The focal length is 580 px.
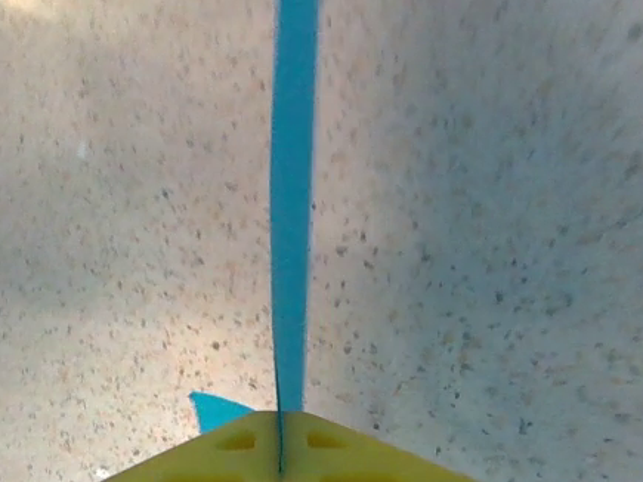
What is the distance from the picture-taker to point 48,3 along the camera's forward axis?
12.95 inches

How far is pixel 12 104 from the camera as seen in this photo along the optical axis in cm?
34.3

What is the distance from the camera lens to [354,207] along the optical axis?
0.209m

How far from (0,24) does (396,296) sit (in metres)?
0.328

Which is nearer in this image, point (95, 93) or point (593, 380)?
point (593, 380)

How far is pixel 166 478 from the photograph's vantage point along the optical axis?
0.232 ft

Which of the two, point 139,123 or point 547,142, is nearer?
point 547,142

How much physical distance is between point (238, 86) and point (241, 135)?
0.071 ft

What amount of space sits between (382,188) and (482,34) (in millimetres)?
59

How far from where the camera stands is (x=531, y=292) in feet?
0.576

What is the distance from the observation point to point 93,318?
11.21 inches

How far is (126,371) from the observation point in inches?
10.58

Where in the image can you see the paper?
[296, 161]

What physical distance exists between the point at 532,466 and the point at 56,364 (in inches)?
9.40

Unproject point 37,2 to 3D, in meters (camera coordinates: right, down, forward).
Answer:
(-0.174, -0.146, 0.335)

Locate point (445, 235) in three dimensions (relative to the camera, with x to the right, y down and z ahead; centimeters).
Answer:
(3.9, -0.2, 19.0)

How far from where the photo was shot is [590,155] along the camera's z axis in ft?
0.555

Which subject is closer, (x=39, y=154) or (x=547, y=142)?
(x=547, y=142)
